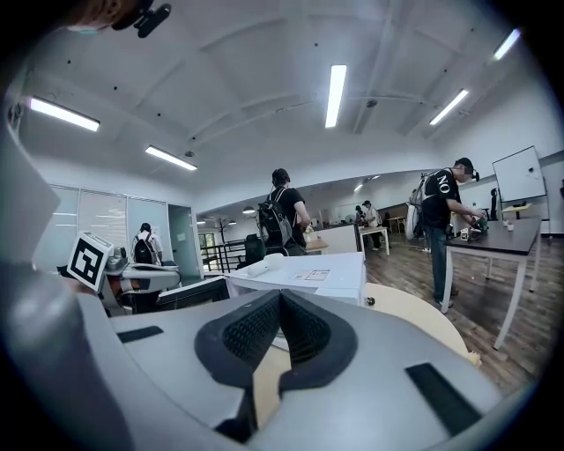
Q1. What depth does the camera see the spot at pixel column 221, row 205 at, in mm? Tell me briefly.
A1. The depth of the spot at pixel column 221, row 205 is 3869 mm.

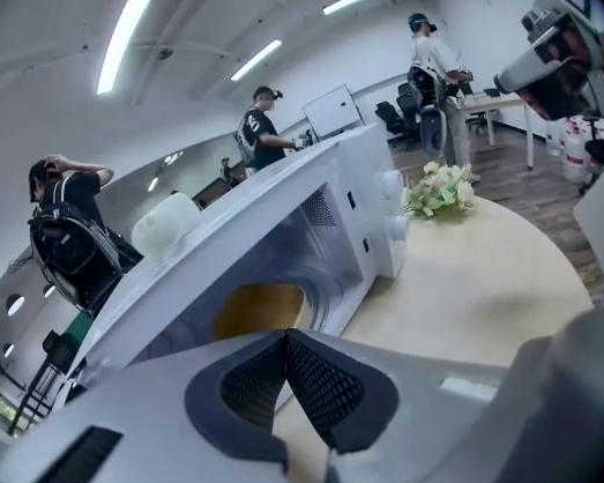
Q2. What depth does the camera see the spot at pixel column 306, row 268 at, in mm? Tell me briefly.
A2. The depth of the spot at pixel column 306, row 268 is 360 mm.

